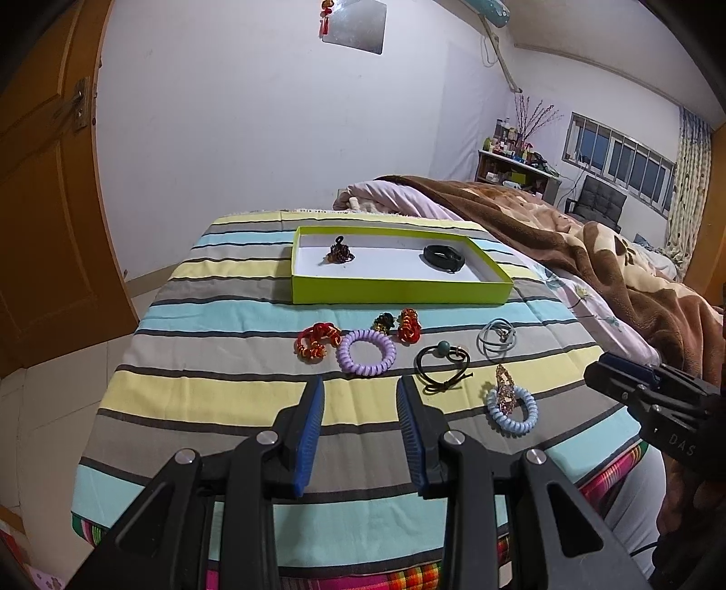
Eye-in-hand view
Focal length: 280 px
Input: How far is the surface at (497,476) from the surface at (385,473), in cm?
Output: It comes to 12.0 centimetres.
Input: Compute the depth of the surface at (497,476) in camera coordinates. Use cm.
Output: Around 6.1 centimetres.
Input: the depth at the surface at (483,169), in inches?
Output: The surface at (483,169) sits about 85.2 inches away.
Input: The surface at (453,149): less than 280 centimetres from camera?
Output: Yes.
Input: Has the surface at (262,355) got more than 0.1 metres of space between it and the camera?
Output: Yes.
